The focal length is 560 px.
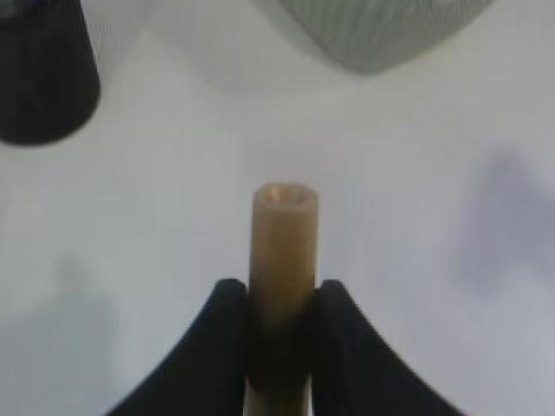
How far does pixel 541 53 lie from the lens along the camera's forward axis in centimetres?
44.6

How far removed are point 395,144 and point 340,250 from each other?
0.091 m

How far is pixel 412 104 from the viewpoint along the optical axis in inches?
16.07

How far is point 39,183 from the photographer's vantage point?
345 millimetres

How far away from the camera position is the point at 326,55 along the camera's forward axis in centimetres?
41.6

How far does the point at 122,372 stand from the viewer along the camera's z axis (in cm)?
30.3

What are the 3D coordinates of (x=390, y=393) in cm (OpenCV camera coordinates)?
(1.5, 2.5, 7.9)

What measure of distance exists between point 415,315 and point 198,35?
247 mm

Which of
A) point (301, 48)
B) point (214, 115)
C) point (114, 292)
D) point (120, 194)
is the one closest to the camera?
point (114, 292)

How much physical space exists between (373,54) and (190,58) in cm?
13.0

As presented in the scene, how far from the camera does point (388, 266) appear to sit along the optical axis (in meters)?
0.350

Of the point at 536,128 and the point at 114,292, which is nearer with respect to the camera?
the point at 114,292

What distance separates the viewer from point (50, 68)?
0.294 meters

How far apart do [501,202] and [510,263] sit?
0.043 meters

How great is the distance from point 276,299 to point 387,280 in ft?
0.812

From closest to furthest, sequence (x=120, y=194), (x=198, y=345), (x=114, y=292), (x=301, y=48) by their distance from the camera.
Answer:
(x=198, y=345) → (x=114, y=292) → (x=120, y=194) → (x=301, y=48)

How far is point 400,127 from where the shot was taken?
0.397 metres

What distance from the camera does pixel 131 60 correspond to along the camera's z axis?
39.5 cm

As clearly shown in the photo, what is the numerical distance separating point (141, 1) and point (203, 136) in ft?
0.424

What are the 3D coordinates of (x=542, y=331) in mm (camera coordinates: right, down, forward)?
(156, 72, 344)

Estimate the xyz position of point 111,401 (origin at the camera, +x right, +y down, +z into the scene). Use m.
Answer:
(-0.085, 0.098, 0.297)

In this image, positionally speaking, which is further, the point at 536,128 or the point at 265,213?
the point at 536,128
